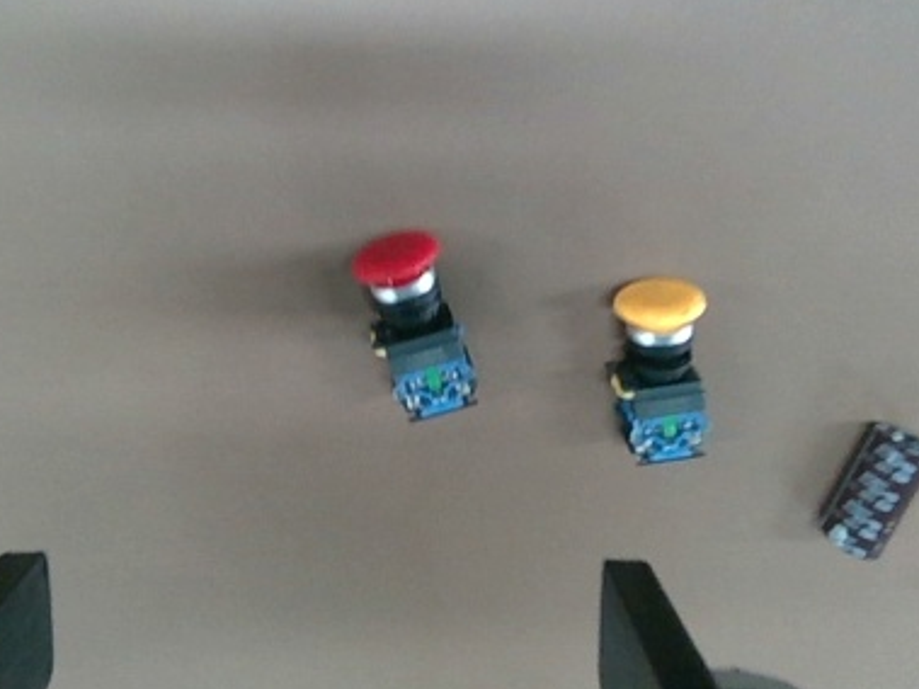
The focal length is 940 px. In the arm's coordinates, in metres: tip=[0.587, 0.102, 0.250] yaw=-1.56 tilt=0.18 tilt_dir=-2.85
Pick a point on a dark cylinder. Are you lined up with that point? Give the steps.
Dark cylinder: at (878, 488)
Going straight down, the gripper lands at: (336, 212)
Error right in the picture: about 0.255 m
Error up in the picture: about -0.136 m
Picture right, in the arm's axes = (cos(yaw), sin(yaw)) = (cos(-1.56), sin(-1.56)) = (0.011, -1.000)
Picture up, in the arm's axes = (-sin(yaw), cos(yaw)) = (1.000, 0.011)
Move = error right * picture right + error up * picture up = 0.255 * (0.011, -1.000) + (-0.136) * (1.000, 0.011) = (-0.133, -0.256) m
Target = tip + move = (0.587, 0.102) + (-0.133, -0.256) = (0.454, -0.154) m
Distance to move = sqrt((-0.133)^2 + (-0.256)^2) = 0.288 m
Lined up (within 0.02 m)? 0.288 >= 0.02, so no
